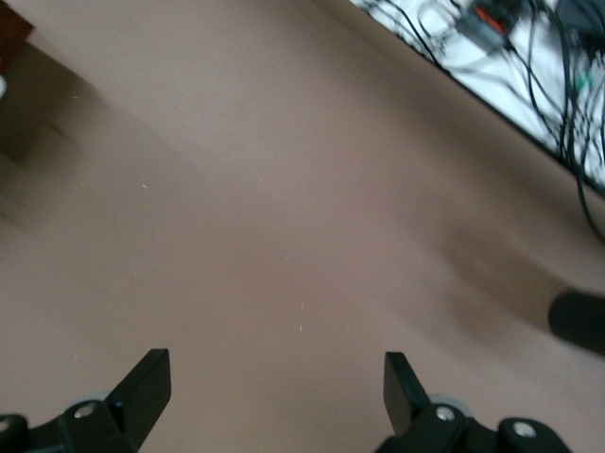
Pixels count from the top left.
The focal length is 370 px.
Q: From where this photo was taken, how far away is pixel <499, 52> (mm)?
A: 613 millimetres
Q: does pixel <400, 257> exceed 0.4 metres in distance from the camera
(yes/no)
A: Yes
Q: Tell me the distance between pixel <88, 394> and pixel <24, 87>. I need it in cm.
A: 52.7 centimetres
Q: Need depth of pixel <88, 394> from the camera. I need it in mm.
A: 607 millimetres
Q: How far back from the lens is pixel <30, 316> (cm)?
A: 60.5 centimetres
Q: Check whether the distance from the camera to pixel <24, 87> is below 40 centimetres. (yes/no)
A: No
